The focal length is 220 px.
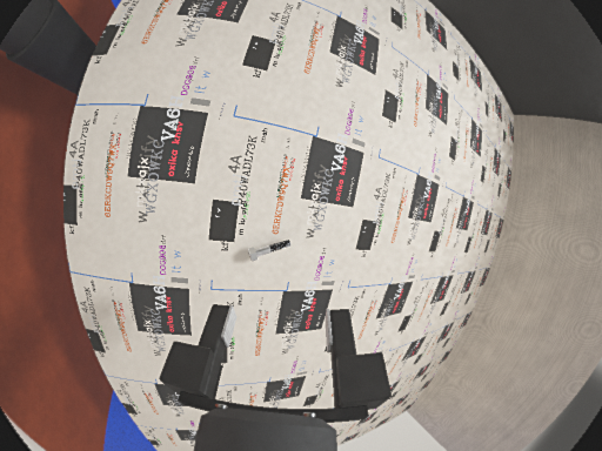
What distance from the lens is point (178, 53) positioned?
135mm

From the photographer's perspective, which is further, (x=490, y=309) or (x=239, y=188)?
(x=490, y=309)

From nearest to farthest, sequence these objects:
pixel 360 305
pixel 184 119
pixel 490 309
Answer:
1. pixel 184 119
2. pixel 360 305
3. pixel 490 309

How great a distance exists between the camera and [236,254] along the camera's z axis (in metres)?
0.208

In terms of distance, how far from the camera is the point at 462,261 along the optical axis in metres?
0.414

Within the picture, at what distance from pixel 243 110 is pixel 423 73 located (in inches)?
11.16

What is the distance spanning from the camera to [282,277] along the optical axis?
0.770 ft

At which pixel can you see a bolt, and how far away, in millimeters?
[267,249], 209 millimeters

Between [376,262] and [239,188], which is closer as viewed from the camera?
[239,188]

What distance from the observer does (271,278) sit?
0.753ft

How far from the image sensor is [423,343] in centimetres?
45.0

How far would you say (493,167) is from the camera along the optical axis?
0.398 meters

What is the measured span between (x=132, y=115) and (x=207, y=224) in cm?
12.8

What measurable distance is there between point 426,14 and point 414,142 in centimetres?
28.6

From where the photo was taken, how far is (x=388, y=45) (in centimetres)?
21.0

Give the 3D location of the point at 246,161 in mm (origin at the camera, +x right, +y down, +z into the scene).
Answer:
(-50, -59, 190)

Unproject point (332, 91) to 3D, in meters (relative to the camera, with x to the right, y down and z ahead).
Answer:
(0.033, -0.144, 0.202)

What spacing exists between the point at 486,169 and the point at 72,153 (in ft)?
2.340
